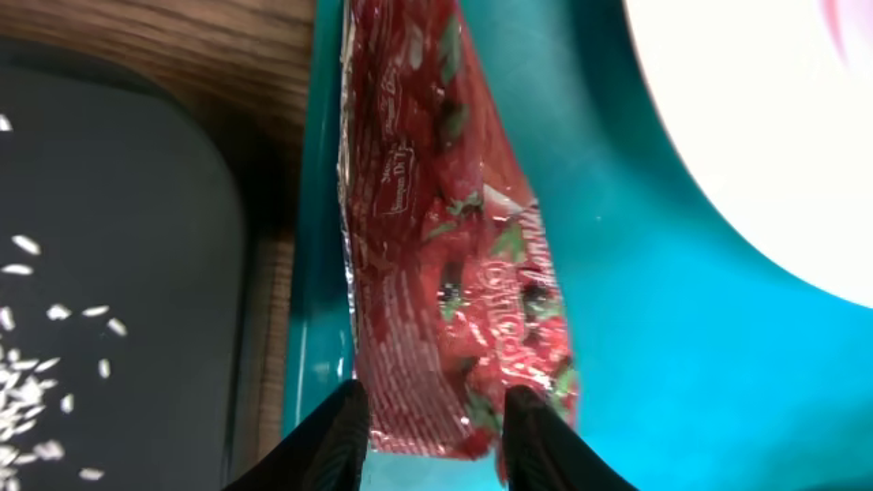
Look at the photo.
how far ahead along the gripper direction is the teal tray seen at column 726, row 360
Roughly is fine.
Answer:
3 centimeters
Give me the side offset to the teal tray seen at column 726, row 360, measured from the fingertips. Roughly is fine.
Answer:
Right by 8 centimeters
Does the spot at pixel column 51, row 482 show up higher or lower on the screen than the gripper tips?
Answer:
Lower
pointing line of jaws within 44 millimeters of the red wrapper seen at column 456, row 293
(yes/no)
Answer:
Yes
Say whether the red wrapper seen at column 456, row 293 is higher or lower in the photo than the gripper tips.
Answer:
Higher
